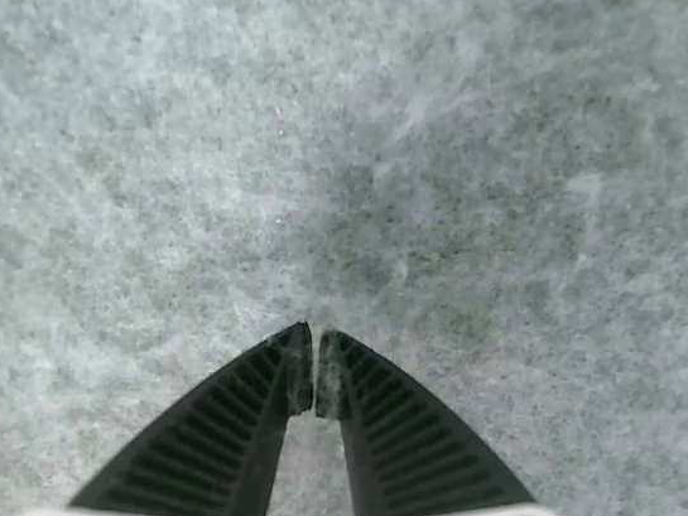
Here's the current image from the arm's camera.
Measured from the camera, the spot at pixel (558, 216) is 12.6 centimeters away.
Measured from the camera, the spot at pixel (580, 497) is 14.3 centimeters away.
The spot at pixel (388, 469) has a depth from the camera of 9.0 centimeters.
Relative to the camera, the spot at pixel (663, 488) sits at a depth of 14.2 centimeters.
The spot at pixel (461, 240) is at a depth of 12.8 centimeters.
In camera coordinates, the spot at pixel (489, 376) has a depth of 13.6 centimeters.
